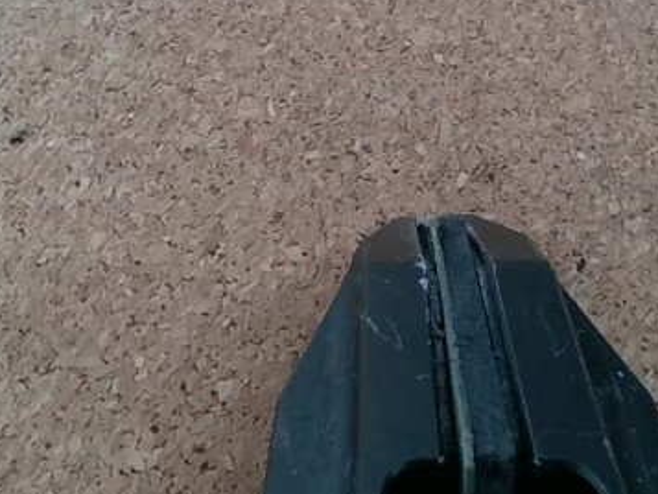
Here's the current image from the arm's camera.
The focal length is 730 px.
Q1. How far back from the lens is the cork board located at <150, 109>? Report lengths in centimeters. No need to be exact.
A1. 12 cm

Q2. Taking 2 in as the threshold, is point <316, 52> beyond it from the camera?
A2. yes

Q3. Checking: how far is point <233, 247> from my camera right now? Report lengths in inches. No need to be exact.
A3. 4 in

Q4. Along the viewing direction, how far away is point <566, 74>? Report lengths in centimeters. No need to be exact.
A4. 12 cm

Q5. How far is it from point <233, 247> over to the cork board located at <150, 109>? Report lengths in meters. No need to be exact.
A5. 0.03 m

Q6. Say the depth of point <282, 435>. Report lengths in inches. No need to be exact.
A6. 3 in

